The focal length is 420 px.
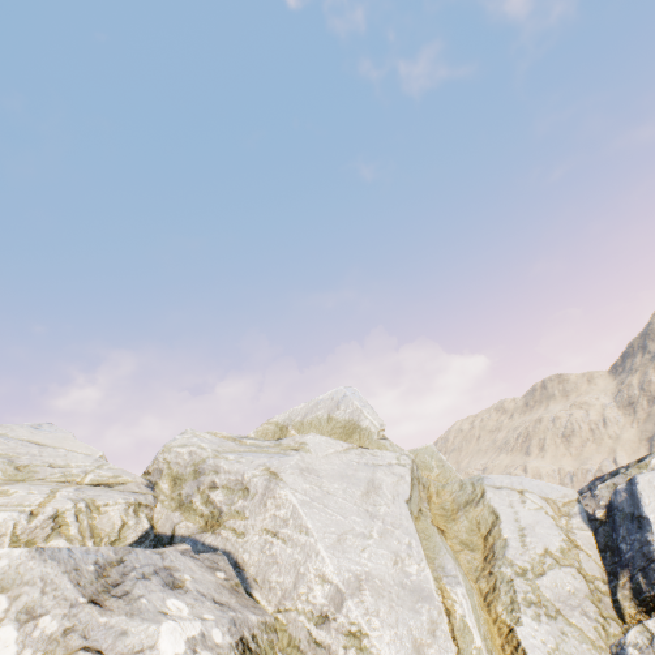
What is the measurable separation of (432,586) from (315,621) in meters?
2.36

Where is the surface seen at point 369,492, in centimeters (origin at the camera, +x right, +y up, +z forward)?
(103, -405, 968)

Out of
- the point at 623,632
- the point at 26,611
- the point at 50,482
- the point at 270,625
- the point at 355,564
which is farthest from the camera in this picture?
the point at 50,482

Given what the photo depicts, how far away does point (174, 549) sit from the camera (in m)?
8.71

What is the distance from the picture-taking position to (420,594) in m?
7.19

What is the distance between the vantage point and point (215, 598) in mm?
7097

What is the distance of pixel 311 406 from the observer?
45.7ft

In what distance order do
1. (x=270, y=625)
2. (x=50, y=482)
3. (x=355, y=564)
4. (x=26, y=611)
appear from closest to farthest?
1. (x=26, y=611)
2. (x=270, y=625)
3. (x=355, y=564)
4. (x=50, y=482)

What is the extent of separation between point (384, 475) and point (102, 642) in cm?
678

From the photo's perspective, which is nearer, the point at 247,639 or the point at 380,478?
the point at 247,639

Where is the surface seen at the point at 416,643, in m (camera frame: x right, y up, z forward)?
(1.45, -5.15, 6.24)

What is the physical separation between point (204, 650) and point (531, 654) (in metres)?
5.73

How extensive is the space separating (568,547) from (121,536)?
35.3ft

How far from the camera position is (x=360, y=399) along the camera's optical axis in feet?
45.6

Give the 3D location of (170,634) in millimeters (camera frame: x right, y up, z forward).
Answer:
(-2355, -4656, 5959)

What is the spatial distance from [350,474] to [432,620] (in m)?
3.88

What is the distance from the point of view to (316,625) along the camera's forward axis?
659 cm

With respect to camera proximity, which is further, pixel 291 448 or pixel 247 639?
pixel 291 448

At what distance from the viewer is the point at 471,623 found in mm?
6935

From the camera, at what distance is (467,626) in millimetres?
6841

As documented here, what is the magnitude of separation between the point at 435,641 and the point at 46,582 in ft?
20.5

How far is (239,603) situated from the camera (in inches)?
281

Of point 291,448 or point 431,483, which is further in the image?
point 431,483
